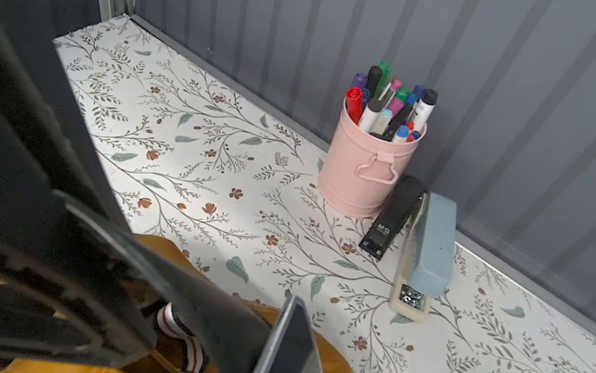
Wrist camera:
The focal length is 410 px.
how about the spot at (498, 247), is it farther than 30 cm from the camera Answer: yes
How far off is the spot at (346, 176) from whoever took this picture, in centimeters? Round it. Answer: 49 cm
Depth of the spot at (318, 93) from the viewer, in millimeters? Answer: 597 mm
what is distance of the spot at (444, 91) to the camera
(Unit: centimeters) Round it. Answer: 49 cm
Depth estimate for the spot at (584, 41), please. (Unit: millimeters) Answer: 403 mm
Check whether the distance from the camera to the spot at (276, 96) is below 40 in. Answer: yes
